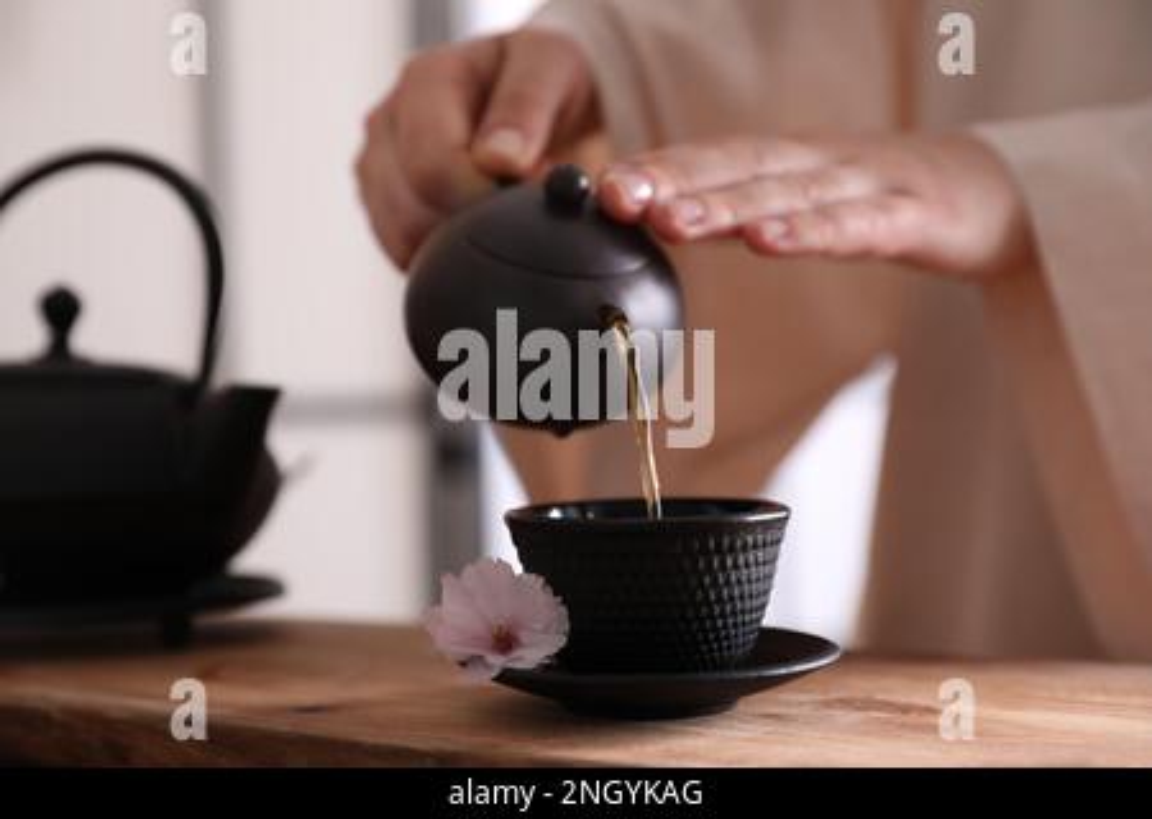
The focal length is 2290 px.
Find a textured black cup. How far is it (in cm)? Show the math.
Pixel: (656, 579)
Edge pixels: (526, 569), (771, 587)
Apparent size = sqrt((771 - 526)^2 + (587 - 569)^2) = 246 px
Physical size ≈ 7.2 cm
Depth = focal length * physical size / apparent size = 2290 * 7.2 / 246 = 67.0 cm
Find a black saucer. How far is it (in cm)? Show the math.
Pixel: (679, 687)
Edge pixels: (497, 682), (838, 656)
Apparent size = sqrt((838 - 497)^2 + (682 - 656)^2) = 342 px
Physical size ≈ 9.9 cm
Depth = focal length * physical size / apparent size = 2290 * 9.9 / 342 = 66.3 cm
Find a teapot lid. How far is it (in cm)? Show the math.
Pixel: (556, 229)
Edge pixels: (464, 213), (659, 249)
Apparent size = sqrt((659 - 464)^2 + (249 - 213)^2) = 198 px
Physical size ≈ 6.4 cm
Depth = focal length * physical size / apparent size = 2290 * 6.4 / 198 = 74.0 cm
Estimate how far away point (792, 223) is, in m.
0.79
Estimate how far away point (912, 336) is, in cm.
106.5
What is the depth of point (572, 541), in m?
0.67
